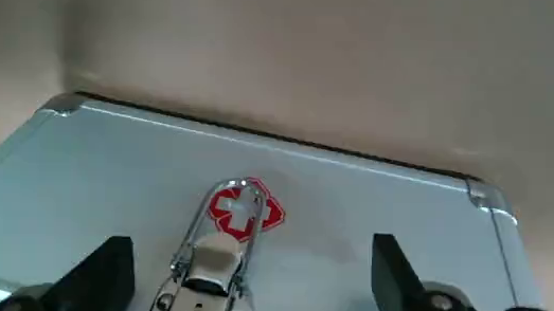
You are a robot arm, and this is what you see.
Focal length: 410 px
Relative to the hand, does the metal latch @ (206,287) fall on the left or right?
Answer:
Left
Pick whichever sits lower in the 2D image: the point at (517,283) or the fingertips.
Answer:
The point at (517,283)
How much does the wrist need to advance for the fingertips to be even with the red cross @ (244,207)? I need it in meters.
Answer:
0.016 metres
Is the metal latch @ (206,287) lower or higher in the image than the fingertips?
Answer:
Lower
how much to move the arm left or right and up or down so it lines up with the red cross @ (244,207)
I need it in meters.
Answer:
Left 0.005 metres; up 0.006 metres
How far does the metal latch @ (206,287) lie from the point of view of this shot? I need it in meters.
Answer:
0.137 metres
